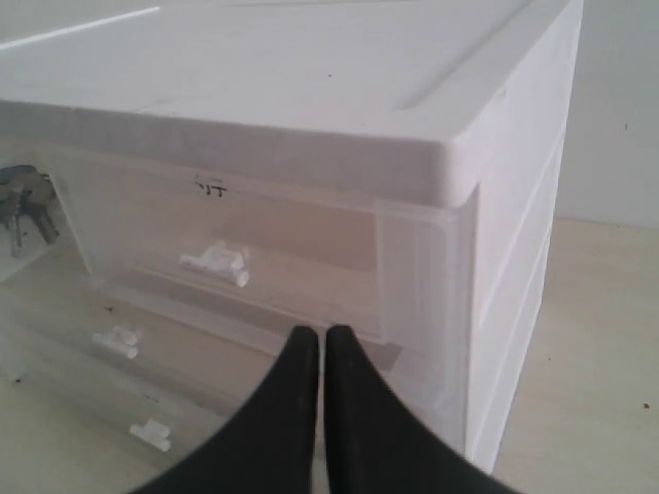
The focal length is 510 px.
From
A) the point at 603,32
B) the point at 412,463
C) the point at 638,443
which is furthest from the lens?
the point at 603,32

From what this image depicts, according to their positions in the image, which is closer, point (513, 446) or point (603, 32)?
point (513, 446)

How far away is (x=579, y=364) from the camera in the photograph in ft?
1.195

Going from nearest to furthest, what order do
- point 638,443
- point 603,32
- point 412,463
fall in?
point 412,463 → point 638,443 → point 603,32

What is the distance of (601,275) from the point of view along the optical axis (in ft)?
1.469

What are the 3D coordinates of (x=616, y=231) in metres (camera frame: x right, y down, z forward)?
(0.283, 0.004, 0.504)

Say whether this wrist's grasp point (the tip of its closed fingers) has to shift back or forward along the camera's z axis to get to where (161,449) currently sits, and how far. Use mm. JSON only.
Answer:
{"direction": "forward", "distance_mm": 205}

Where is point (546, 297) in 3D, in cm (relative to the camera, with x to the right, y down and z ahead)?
(18.3, 5.9, 42.8)

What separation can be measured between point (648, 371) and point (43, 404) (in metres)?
0.431

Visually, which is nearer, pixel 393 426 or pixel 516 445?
pixel 393 426

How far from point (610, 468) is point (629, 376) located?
3.16 inches

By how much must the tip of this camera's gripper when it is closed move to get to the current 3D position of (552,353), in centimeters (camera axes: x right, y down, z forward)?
(16.5, 6.1, 25.5)

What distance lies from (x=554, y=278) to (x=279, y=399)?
1.385 feet

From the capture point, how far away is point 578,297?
42.4 cm

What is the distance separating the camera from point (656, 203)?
0.485 m

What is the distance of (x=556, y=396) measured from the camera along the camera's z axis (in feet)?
1.122

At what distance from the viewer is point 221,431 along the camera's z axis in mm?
74

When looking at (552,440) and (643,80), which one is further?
(643,80)

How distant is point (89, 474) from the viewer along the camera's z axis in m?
0.323

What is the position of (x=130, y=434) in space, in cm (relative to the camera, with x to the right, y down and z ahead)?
(-13.4, 14.1, 34.8)

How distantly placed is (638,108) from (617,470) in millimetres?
311

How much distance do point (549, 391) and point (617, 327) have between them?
9.0 cm

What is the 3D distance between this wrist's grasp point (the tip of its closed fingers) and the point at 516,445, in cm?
24.8

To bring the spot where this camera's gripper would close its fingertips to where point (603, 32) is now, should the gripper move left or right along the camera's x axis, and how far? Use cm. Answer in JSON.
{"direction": "right", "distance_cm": 23.5}

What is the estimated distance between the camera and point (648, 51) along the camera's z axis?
428 mm

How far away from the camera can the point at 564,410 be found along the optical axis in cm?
33.3

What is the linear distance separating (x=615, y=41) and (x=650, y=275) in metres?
0.202
